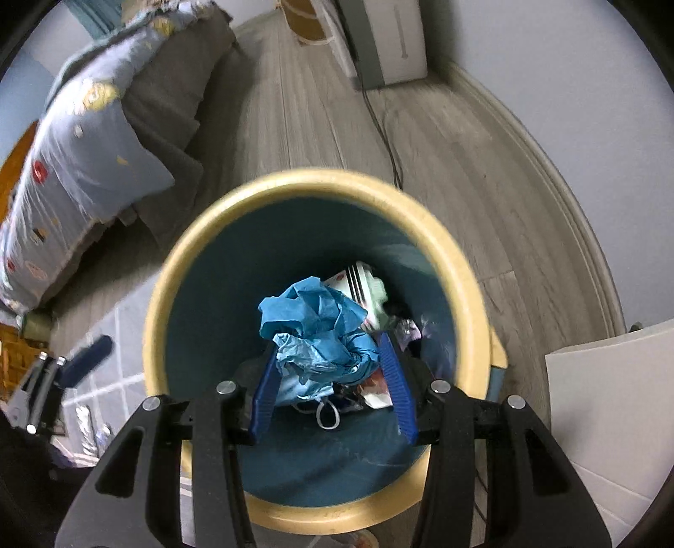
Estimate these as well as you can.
Tell me how far it is between the spot at x=170, y=306 and the spot at x=190, y=108. Report lengths in inches.

About 32.3 inches

How far back from the lens is the spot at x=551, y=250? Report lengths in inches.

About 13.4 inches

What is the depth value of the spot at x=190, y=108? Report lengths in inches.

About 25.3 inches

The spot at x=538, y=372 further away than the spot at x=333, y=299? Yes or no?

Yes

Which is nearest the camera out of the spot at x=170, y=306 and the spot at x=410, y=79?

The spot at x=170, y=306

